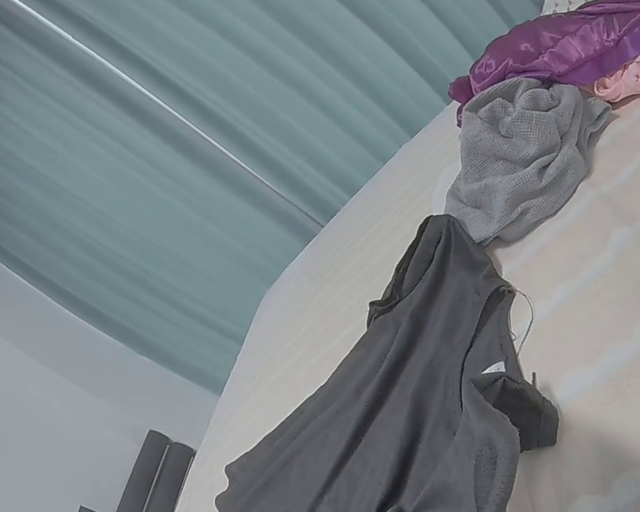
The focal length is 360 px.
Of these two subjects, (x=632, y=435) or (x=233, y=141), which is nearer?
(x=632, y=435)

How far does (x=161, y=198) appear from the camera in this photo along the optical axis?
1.921 meters

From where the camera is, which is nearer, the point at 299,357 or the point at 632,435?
the point at 632,435

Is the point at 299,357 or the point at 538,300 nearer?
the point at 538,300

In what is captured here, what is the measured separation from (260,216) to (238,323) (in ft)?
2.450

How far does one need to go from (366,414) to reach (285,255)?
1625mm

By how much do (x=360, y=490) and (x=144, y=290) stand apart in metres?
2.267

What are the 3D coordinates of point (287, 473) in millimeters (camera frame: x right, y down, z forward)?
(-56, 275, 424)

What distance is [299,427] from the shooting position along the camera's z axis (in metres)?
0.469

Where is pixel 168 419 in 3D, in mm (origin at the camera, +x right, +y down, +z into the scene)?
(-1092, 1030, 2317)

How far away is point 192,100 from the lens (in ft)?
5.375

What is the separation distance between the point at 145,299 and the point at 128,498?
119.8 centimetres

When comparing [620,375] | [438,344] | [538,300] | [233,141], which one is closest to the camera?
[620,375]

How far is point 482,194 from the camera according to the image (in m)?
0.348

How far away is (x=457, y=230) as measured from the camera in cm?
37.5

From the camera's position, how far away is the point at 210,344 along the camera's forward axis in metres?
2.401

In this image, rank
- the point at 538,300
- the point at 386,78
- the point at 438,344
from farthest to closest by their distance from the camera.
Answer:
1. the point at 386,78
2. the point at 438,344
3. the point at 538,300

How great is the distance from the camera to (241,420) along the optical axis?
77.8 cm

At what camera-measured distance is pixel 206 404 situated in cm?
251.9

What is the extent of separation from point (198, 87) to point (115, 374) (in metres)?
1.857

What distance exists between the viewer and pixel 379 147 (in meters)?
1.572

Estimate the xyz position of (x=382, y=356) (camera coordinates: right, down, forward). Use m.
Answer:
(0.068, 0.111, 0.392)

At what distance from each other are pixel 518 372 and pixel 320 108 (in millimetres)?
1519
